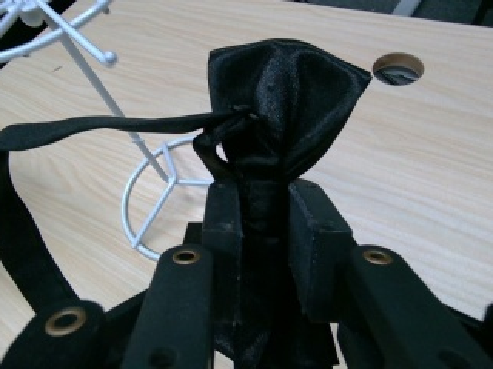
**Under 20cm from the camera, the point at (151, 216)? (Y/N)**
N

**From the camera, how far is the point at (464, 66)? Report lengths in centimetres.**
33.7cm

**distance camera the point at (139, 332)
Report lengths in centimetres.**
5.1cm

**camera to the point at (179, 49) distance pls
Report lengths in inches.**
17.4in

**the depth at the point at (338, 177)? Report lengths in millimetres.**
303mm

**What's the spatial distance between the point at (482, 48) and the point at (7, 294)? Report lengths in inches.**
20.8in

